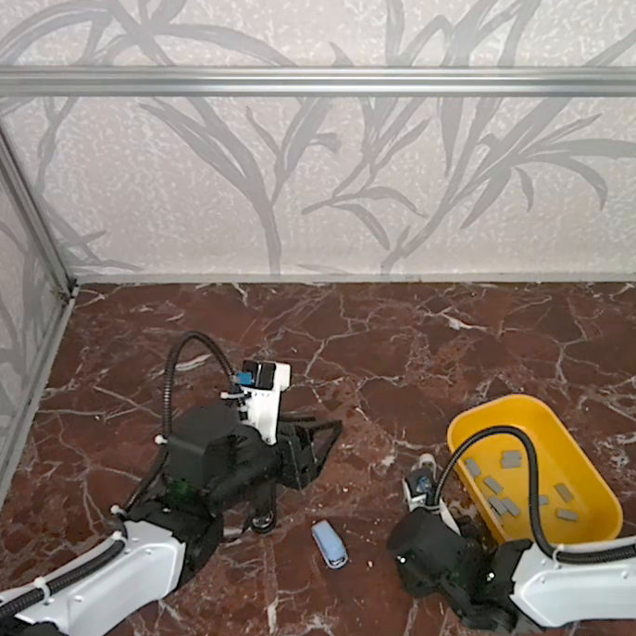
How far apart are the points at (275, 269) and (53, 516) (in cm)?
56.5
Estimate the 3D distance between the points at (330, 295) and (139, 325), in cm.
33.5
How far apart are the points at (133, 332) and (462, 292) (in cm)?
57.9
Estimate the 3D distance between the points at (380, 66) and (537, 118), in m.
0.257
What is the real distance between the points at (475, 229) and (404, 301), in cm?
18.0
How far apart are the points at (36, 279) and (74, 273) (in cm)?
7.4
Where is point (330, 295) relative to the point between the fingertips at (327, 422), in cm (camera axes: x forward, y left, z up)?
37.1, 1.2, 18.2
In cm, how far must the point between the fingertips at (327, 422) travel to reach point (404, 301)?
41.4
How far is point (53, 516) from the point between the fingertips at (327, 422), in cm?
42.6
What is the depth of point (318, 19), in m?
0.917
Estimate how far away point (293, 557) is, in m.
0.913
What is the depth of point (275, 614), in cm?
86.7
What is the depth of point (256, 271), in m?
1.269
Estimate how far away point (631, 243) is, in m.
1.239
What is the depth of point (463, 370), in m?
1.116
